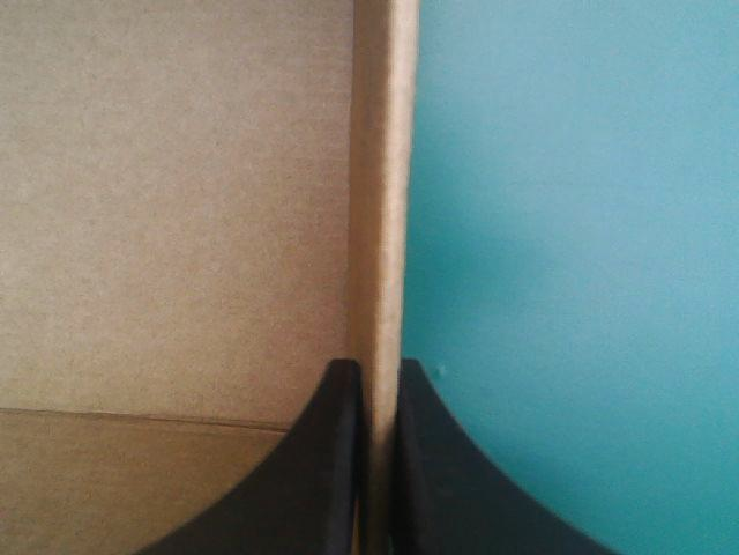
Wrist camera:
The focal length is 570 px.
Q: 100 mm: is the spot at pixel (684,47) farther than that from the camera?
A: yes
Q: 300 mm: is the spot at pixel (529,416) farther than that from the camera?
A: no
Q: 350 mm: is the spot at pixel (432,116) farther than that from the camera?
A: no
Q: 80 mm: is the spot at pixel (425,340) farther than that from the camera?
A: yes
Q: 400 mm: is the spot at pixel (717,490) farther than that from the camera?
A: no
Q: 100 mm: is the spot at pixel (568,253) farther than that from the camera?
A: yes
